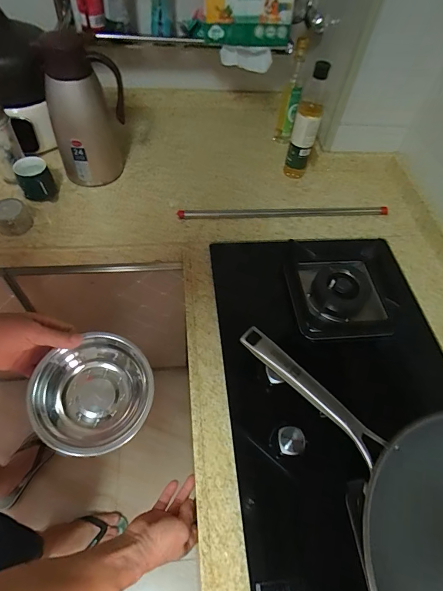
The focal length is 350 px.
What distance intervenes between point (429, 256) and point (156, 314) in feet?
2.37

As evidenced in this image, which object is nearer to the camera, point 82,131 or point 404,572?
point 404,572

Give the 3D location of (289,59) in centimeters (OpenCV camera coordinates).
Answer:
(18.4, -63.8, 94.2)

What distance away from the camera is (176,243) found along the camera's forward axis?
76.9cm

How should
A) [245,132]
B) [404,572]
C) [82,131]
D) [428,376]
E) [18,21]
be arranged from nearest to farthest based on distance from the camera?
[404,572], [428,376], [82,131], [18,21], [245,132]

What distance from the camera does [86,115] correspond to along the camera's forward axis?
0.75 metres

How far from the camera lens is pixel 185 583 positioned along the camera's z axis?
1.05 m

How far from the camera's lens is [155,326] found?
108.9cm

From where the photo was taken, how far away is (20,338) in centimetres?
41.8

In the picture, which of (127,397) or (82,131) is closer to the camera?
(127,397)

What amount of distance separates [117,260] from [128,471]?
78.3 cm

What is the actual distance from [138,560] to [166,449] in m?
0.83

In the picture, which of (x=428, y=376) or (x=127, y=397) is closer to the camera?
(x=127, y=397)

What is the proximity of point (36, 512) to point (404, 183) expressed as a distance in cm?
142.3

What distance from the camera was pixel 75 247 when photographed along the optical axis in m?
0.75

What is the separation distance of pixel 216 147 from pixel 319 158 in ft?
0.98

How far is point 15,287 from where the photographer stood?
83.0 cm

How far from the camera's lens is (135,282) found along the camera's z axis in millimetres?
898

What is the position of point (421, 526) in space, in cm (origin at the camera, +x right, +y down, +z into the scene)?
(26.7, 30.8, 46.6)

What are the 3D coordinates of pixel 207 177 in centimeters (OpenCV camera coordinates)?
(-3.6, -31.3, 92.4)

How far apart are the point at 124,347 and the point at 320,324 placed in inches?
14.04

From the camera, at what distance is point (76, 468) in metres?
1.15

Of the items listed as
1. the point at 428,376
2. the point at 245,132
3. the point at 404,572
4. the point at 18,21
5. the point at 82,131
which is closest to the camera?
the point at 404,572
